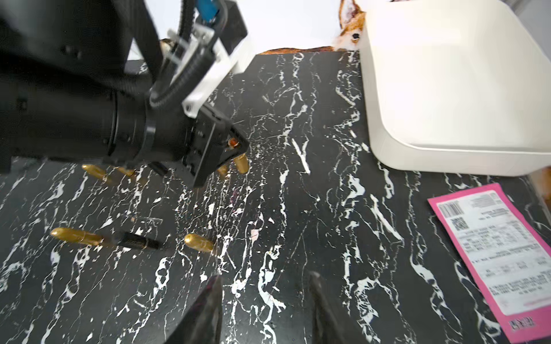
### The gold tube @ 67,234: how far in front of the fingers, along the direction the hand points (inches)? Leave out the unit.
6.5

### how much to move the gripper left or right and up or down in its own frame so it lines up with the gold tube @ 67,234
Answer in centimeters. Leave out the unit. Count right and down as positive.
-31.3, 12.6

